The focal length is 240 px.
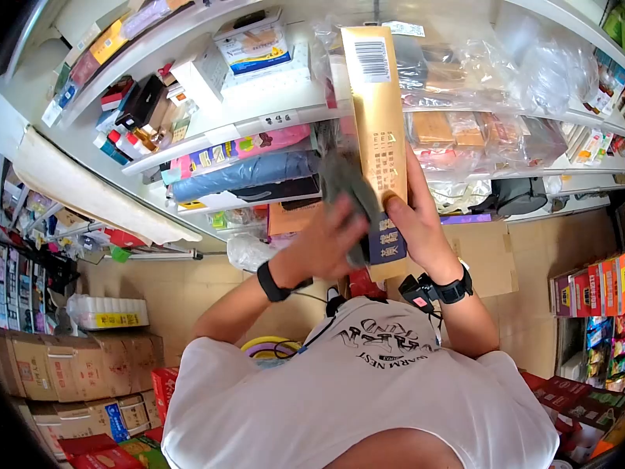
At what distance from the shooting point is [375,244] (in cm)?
24.8

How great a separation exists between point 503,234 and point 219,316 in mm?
1266

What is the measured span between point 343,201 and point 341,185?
0.023m

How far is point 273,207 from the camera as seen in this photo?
37.88 inches

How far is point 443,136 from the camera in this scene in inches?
18.36

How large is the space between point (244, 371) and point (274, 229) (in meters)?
0.725

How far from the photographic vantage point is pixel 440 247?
0.817ft

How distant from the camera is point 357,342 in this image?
318 millimetres

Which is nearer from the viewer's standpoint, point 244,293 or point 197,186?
point 244,293

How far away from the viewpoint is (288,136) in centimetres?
56.5

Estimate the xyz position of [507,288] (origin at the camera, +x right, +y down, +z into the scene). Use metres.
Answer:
(0.894, 0.272, 0.825)

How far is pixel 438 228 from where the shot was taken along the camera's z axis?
0.243 meters

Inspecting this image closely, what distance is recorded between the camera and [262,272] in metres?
0.358

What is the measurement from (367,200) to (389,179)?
34mm

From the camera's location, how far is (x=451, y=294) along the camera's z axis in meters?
0.275

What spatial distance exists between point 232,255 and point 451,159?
39.30 inches

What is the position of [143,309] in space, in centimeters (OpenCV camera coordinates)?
(-153.5, 69.6, 170.4)

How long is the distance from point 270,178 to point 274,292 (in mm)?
364

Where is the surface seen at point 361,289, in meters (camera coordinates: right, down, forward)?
(0.235, 0.267, 1.125)
